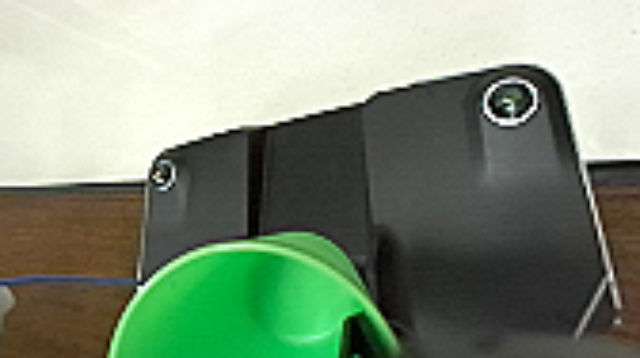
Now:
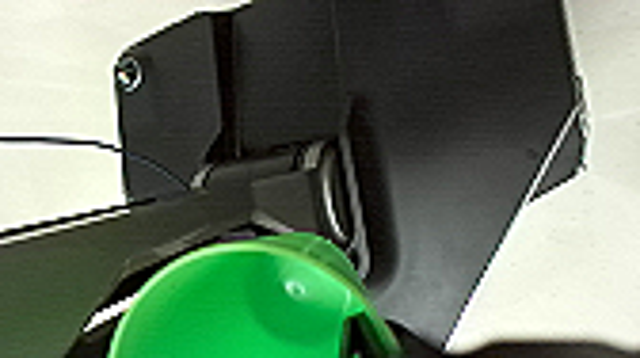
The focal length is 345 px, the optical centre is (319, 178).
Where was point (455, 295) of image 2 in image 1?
out of view
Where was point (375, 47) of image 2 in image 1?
[403, 187]
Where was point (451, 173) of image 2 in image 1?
[479, 325]
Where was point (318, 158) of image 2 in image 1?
hidden
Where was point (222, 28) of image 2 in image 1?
[258, 142]
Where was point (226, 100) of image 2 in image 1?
[254, 211]
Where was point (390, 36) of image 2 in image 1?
[419, 178]
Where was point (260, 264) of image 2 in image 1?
on the gripper
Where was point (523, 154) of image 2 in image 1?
[554, 316]
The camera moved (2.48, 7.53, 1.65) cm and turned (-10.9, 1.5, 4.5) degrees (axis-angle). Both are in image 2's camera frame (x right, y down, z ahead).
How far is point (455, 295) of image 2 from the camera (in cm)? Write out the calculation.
In image 1: out of view, so can't triangulate
Estimated depth ~ 36.3 cm
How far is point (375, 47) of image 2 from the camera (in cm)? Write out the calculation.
In image 1: (403, 187)
Lens distortion: small
With the camera's turn undone = (403, 187) rotated by (10.9, -1.5, -4.5) degrees = (393, 115)
Shift in y = 115 - 47 = 68 px
Pixels from centre = 115 - 178 = -63 px
Depth = (focal length * move down - pixels from centre * move ahead) / shift = (345 * 7.53 - (-63) * 1.65) / 68 = (2597.85 - (-103.95)) / 68 = 2701.8 / 68 = 39.7 cm
